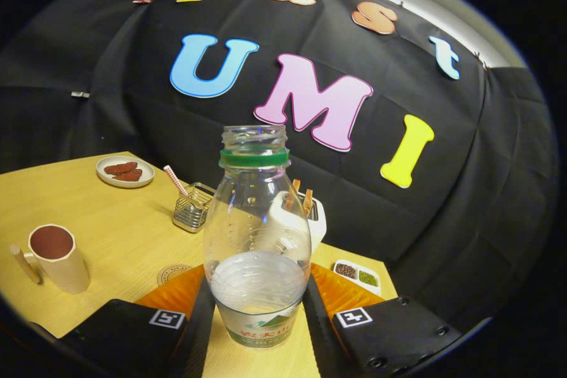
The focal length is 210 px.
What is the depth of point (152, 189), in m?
0.601
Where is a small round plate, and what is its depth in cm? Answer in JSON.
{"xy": [115, 160], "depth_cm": 63.4}
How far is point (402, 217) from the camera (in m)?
0.656
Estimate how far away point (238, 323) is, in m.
0.095
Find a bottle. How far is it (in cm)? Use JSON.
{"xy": [256, 228], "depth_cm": 8.7}
